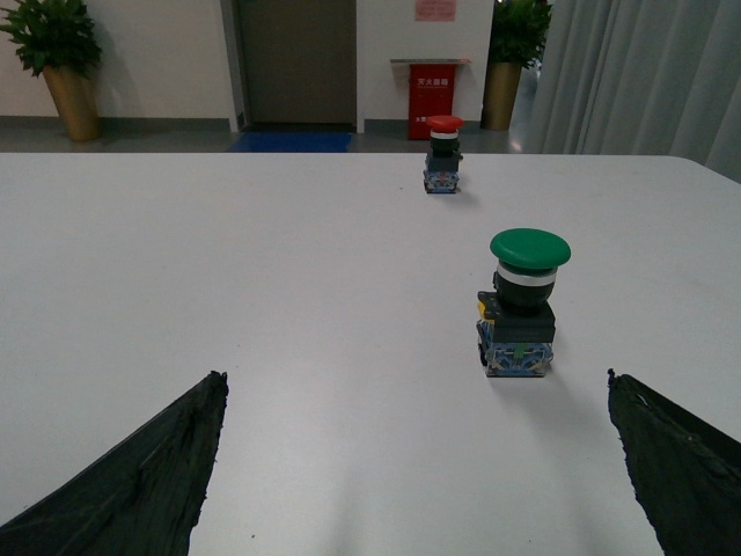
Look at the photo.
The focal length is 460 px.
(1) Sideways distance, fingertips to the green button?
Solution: 64 millimeters to the right
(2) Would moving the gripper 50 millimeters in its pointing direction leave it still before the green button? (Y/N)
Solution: Y
